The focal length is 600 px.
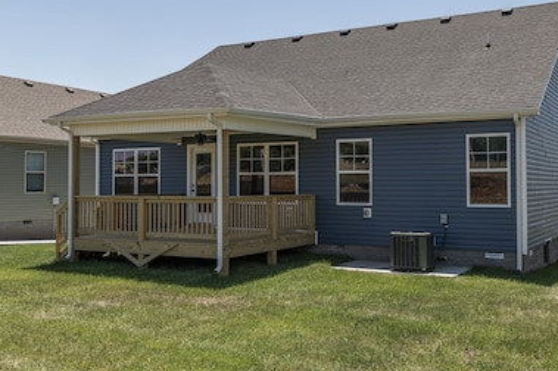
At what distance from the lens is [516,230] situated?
11.4 m

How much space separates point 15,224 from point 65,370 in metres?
15.3

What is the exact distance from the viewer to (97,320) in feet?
25.0

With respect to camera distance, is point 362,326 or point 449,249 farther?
point 449,249

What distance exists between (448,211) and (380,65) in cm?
457

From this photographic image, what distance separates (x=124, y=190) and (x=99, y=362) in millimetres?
10786

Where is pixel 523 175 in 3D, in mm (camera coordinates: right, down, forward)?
(4639, -180, 11205)

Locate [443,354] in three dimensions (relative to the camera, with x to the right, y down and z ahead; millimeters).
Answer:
(1640, 1669, 5995)

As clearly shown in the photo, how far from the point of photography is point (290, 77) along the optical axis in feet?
52.2

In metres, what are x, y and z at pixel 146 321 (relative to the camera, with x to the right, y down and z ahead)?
(-1.58, 1.63, 7.49)

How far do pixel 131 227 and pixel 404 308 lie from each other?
6747mm

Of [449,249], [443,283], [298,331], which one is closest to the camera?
[298,331]

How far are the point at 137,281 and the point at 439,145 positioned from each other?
20.9 ft

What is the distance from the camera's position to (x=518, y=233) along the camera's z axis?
11.3 meters

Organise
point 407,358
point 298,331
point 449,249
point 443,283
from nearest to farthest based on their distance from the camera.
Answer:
1. point 407,358
2. point 298,331
3. point 443,283
4. point 449,249

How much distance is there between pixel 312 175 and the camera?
44.9 feet

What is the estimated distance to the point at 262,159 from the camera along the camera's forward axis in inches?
563

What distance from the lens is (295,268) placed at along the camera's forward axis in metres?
11.7

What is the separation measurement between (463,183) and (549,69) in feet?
9.84

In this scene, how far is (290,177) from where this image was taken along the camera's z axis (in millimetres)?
13995

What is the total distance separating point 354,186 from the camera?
1322cm

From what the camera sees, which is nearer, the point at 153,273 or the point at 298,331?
the point at 298,331

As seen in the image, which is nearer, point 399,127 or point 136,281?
point 136,281
